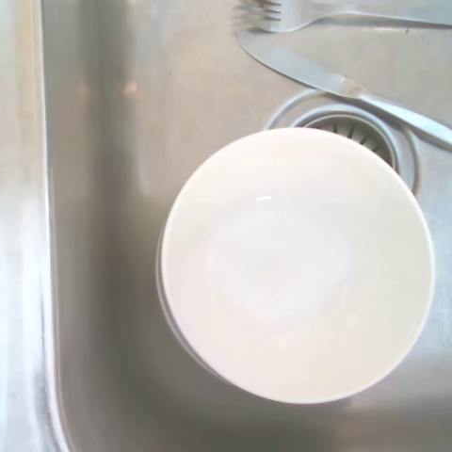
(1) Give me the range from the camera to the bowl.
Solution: 34.9 centimetres
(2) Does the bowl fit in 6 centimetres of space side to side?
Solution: no
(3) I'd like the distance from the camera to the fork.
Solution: 43.7 centimetres
